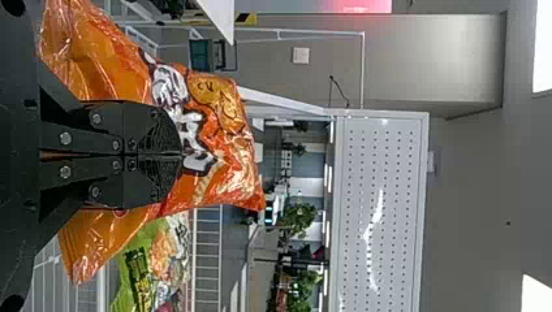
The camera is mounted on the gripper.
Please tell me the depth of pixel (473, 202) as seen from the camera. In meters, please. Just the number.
2.394
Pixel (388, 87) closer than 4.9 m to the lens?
Yes
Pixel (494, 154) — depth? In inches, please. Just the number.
85.0
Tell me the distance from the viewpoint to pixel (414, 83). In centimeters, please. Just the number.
213.4
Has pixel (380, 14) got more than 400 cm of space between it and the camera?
No
